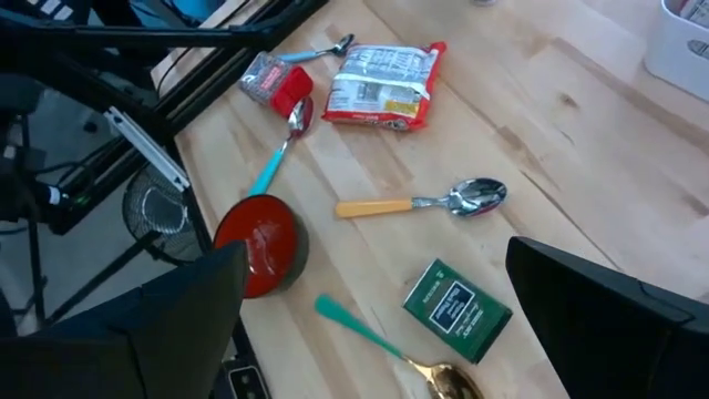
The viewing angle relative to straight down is 29°.
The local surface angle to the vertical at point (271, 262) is 78°.
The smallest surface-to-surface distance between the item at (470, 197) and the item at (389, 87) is 7 cm.
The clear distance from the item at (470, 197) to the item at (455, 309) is 5 cm.
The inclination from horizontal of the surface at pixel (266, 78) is 2°.
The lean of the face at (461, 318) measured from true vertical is 87°.
